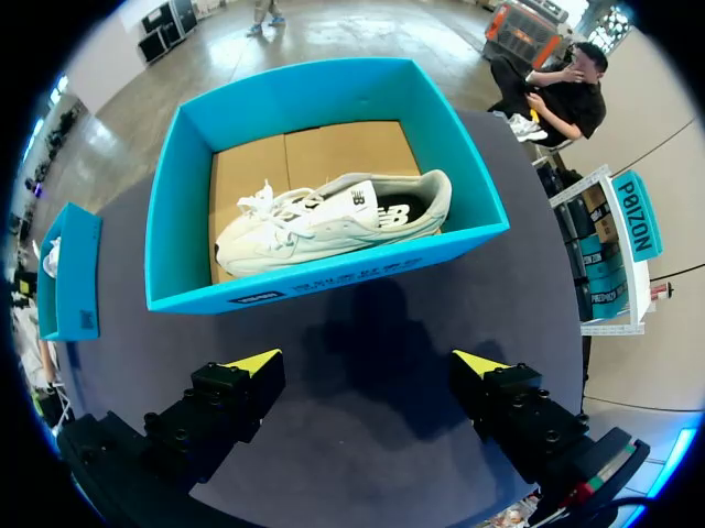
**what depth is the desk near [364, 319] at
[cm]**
Its depth is about 30.6 centimetres.

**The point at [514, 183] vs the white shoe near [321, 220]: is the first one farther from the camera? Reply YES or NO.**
YES

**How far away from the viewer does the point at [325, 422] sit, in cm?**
It's 27.4 centimetres away.

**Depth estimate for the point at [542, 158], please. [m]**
The point at [542, 158] sits about 1.043 metres away.

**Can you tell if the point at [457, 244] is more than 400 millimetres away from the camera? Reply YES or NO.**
NO

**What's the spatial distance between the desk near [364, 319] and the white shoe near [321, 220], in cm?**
Estimated: 15.0 centimetres.

